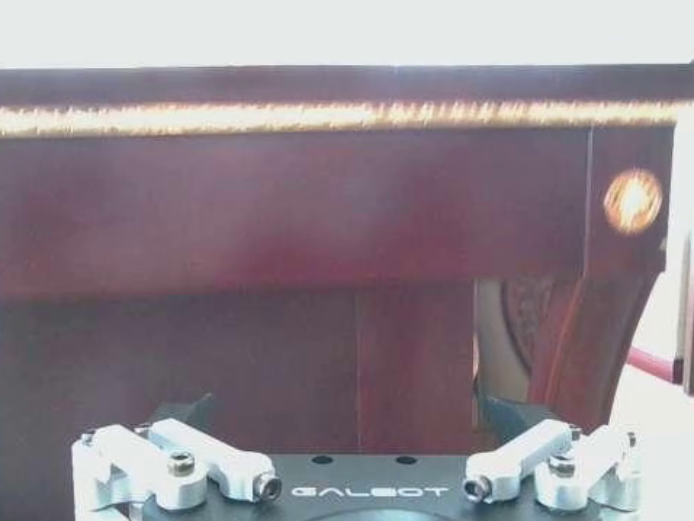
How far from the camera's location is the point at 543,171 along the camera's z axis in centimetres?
45.0

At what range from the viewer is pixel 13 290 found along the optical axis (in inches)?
16.16

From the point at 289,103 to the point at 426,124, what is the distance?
0.103 metres

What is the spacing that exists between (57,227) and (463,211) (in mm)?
307

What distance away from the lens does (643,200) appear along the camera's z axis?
458 millimetres

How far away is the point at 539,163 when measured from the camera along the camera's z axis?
448 millimetres

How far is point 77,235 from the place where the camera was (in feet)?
1.356

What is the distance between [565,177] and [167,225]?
0.309m

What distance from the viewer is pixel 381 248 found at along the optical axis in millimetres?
446

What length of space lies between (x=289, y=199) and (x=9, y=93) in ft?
0.686

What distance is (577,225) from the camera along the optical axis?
461 mm

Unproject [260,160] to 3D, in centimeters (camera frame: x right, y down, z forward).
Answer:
(-6.4, -7.4, 42.2)

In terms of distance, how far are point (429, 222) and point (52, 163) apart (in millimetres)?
283

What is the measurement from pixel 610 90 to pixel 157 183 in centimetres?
34.7

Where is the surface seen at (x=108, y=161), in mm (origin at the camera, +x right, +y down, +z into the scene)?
(-174, -72, 407)

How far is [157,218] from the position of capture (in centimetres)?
41.8

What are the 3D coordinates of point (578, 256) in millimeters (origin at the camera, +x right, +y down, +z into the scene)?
(187, -3, 467)

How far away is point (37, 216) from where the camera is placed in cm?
40.7
